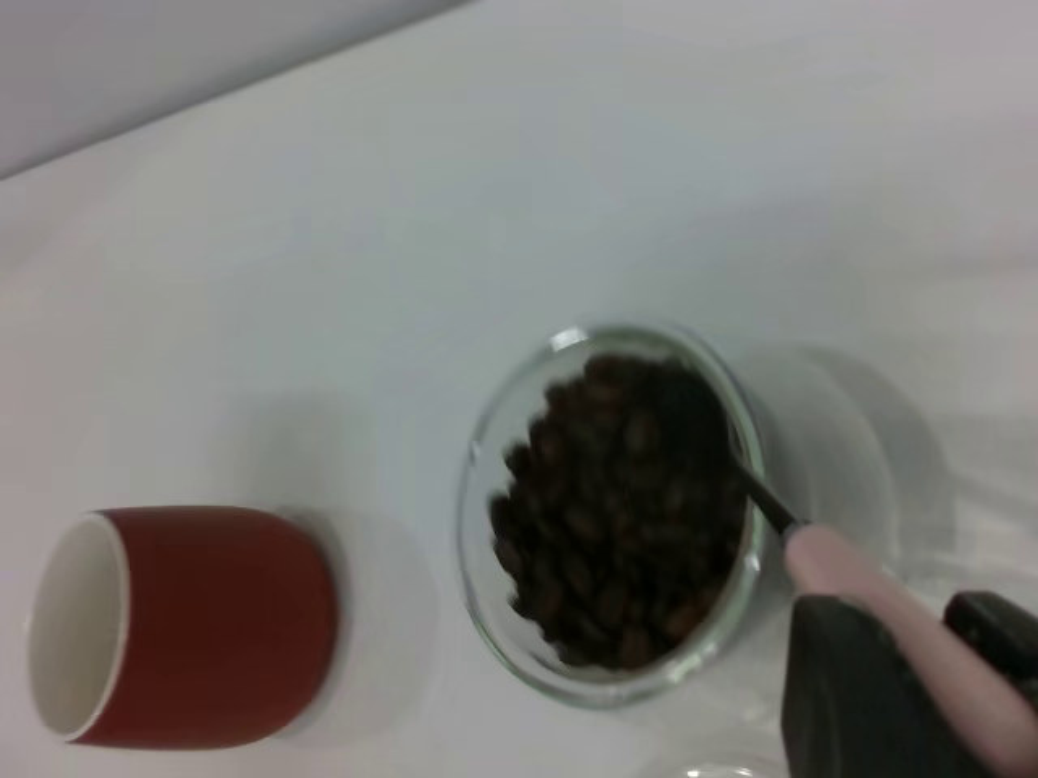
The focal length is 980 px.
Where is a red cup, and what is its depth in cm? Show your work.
Location: (182, 632)
Endpoints: (31, 627), (334, 627)
Size in the image = 334 − 31 = 303 px
Actual size ≈ 11.2 cm
Depth = focal length × actual size ÷ size in the image = 980 × 11.2 ÷ 303 = 36.2 cm
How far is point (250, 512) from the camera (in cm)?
39.9
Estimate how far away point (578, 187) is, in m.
0.353
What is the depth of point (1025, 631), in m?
0.111
